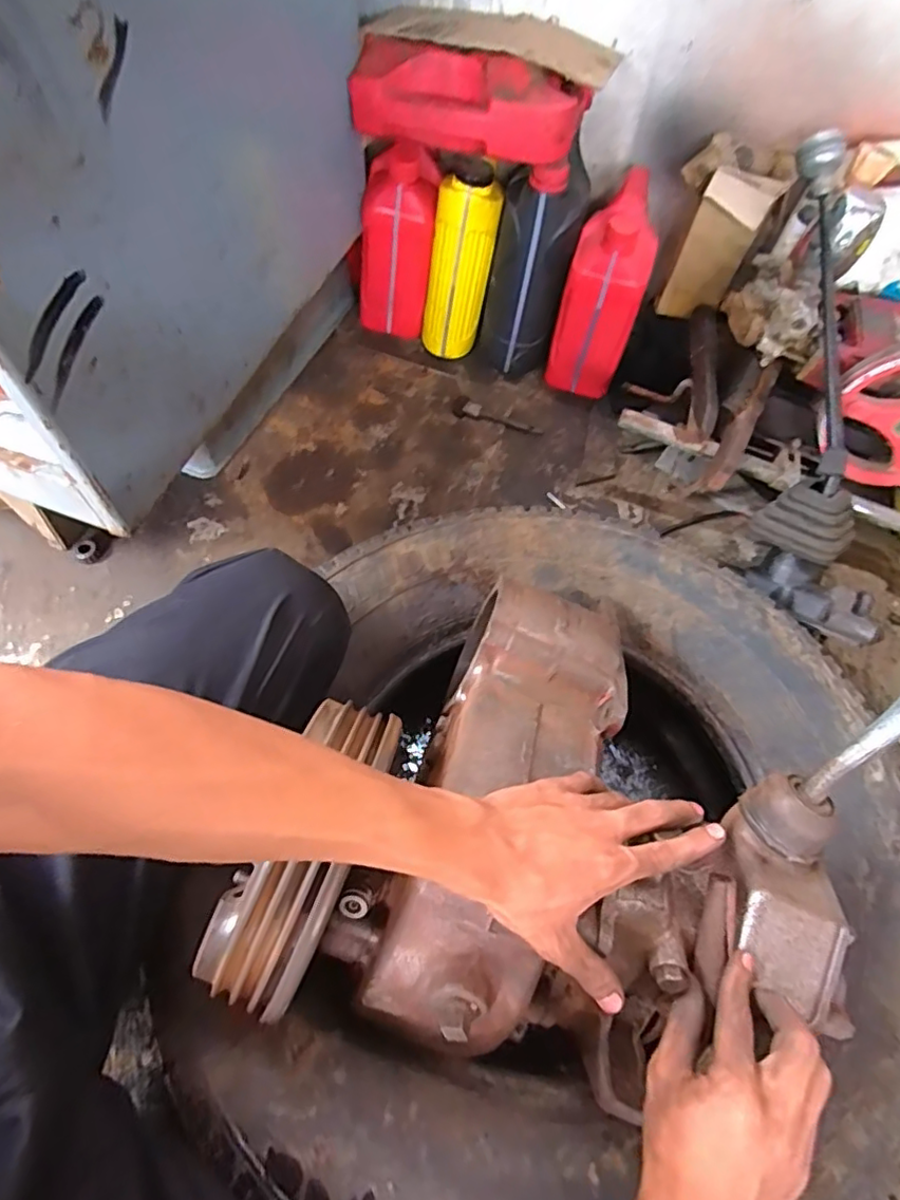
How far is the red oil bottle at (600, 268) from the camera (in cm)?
96.8
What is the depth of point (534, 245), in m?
0.92
